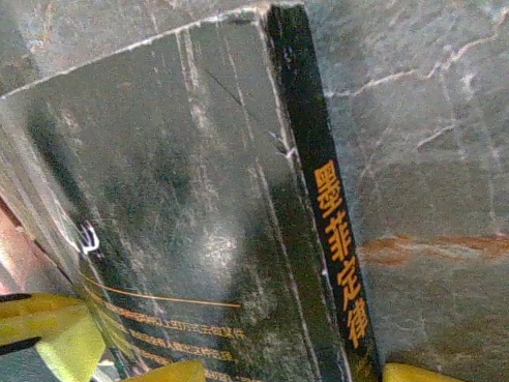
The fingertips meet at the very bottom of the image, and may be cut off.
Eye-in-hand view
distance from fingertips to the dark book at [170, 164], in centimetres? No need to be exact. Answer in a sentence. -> The dark book at [170, 164] sits 6 centimetres from the gripper's fingertips.
